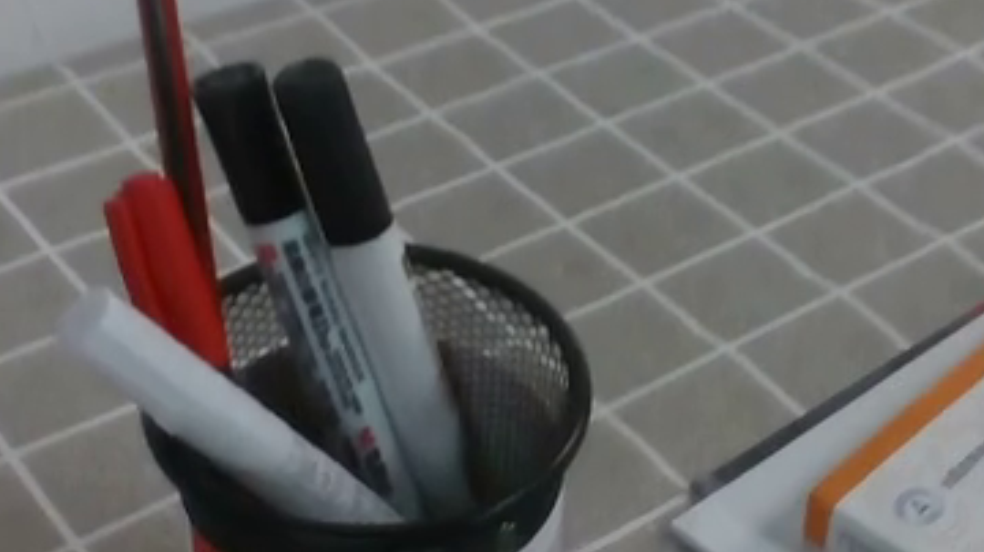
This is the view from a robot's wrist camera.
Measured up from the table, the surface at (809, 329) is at 0.0 cm.
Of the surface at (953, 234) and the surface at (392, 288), the surface at (953, 234) is lower.
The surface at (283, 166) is 12.7 cm above the table.
